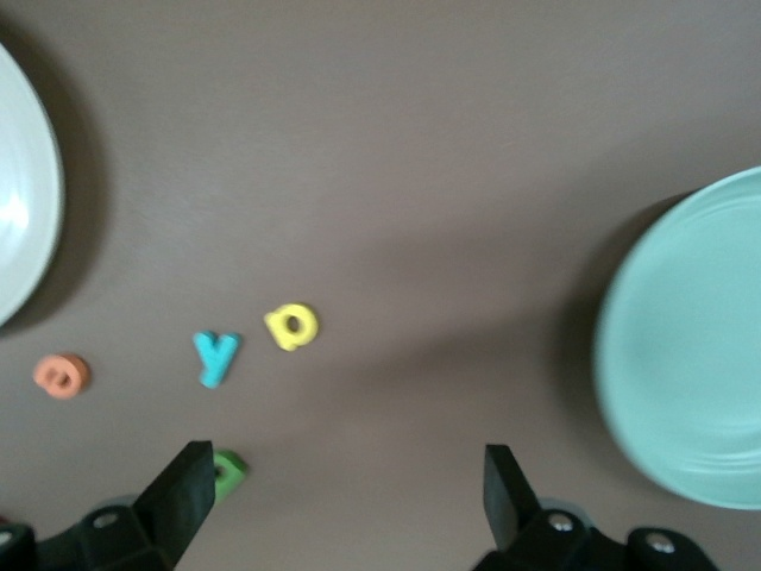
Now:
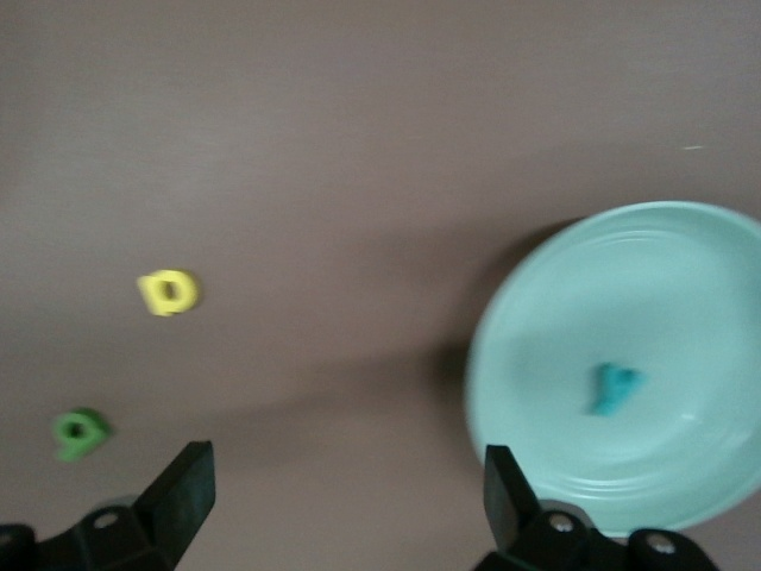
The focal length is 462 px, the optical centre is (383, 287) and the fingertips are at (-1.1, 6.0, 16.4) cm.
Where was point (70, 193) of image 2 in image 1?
[190, 246]
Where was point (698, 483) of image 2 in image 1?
out of view
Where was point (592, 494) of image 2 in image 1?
[727, 468]
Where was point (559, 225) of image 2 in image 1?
[663, 204]
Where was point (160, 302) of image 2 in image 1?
[287, 336]
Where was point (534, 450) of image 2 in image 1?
[664, 431]
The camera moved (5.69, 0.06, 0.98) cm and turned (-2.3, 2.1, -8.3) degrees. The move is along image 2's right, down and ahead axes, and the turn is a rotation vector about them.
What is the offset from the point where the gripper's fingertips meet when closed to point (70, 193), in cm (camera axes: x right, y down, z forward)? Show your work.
In image 1: (190, 246)
Lens distortion: small
With the camera's turn undone = (190, 246) rotated by (2.3, -2.1, 8.3) degrees = (178, 197)
Parallax in x = 178 - 70 = 108 px
Pixels from centre = 178 - 383 = -205 px
Depth = (focal length * move right - pixels from centre * move ahead) / parallax = (462 * 5.69 - (-205) * 0.98) / 108 = (2628.78 - (-200.9)) / 108 = 2829.68 / 108 = 26.2 cm
Right of the camera: about -18.0 cm
Down from the camera: about -5.4 cm
Offset = (right, down, depth) - fingertips = (-18.0, -5.4, 26.2) - (-1.1, 6.0, 16.4) = (-16.9, -11.4, 9.8) cm
Between the fingers? no
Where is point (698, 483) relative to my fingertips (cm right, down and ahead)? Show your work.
In image 1: out of view, so can't triangulate
Depth: about 28.1 cm
Right of the camera: about 19.4 cm
Down from the camera: about 12.1 cm
Offset = (right, down, depth) - fingertips = (19.4, 12.1, 28.1) - (-1.1, 6.0, 16.4) = (20.5, 6.1, 11.7) cm
Between the fingers? no
